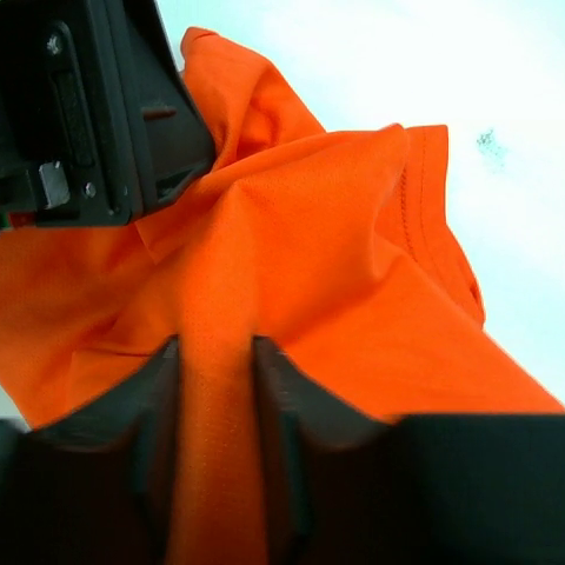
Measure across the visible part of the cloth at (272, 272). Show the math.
Real span ≈ 19.9 cm
Opposite edges: (18, 403), (443, 186)
Span in pixels = √((443 - 18)² + (403 - 186)²) = 477 px
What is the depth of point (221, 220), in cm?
14.6
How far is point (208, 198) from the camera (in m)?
0.159
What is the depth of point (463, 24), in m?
0.238
